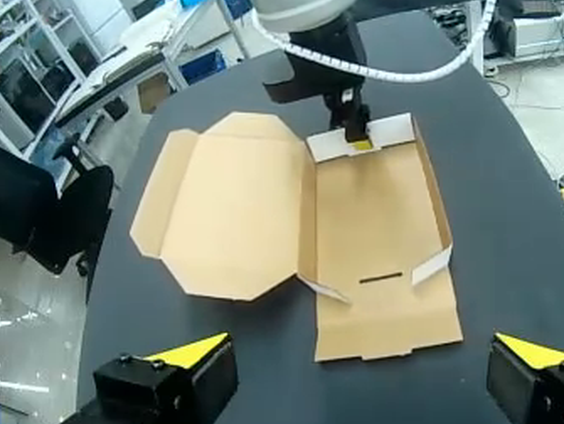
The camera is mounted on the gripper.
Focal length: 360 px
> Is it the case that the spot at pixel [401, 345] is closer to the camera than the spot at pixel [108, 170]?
Yes
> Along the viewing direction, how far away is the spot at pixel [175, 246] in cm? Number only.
35.4
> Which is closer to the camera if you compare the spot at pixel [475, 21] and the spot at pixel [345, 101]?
spot at pixel [345, 101]
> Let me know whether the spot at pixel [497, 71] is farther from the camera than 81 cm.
Yes
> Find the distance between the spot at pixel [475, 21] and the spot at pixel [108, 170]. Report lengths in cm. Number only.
173.4
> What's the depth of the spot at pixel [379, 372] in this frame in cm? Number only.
29.2
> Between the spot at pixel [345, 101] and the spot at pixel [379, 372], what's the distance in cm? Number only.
28.9
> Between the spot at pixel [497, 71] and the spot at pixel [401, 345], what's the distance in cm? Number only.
176.9
